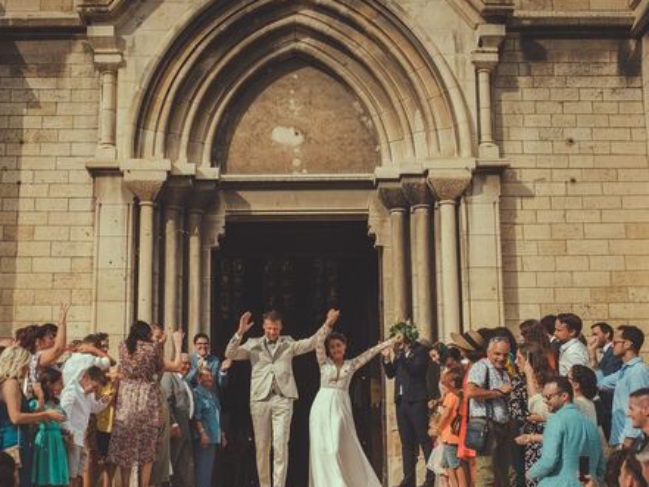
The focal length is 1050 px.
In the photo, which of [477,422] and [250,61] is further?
[250,61]

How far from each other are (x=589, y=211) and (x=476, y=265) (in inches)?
72.1

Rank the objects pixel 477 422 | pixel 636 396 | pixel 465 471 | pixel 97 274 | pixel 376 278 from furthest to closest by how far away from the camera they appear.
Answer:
pixel 376 278 → pixel 97 274 → pixel 465 471 → pixel 477 422 → pixel 636 396

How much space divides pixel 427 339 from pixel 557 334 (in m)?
3.20

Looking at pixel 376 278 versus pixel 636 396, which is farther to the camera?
pixel 376 278

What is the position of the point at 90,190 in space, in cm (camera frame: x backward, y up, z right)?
(-1445, 74, -326)

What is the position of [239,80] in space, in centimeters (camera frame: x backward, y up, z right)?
(-1530, 238, -125)

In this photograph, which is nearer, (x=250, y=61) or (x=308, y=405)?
(x=250, y=61)

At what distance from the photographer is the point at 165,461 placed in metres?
10.8

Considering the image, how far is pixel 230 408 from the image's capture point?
1722 cm

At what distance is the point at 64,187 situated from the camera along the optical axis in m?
14.5

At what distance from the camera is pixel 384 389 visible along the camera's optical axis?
14.7 meters

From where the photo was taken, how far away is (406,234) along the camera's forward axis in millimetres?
14962

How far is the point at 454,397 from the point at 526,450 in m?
1.31

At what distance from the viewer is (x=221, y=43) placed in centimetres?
1516

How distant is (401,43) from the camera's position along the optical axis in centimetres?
1513

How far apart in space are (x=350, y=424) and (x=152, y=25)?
686 centimetres

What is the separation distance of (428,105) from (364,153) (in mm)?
1196

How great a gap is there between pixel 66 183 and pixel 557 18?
733cm

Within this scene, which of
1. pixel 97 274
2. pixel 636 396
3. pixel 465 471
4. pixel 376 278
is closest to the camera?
pixel 636 396

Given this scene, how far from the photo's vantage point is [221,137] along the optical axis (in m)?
15.3

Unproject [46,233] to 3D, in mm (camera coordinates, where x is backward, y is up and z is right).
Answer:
(-14320, 145, -3847)

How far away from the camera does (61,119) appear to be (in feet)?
48.3
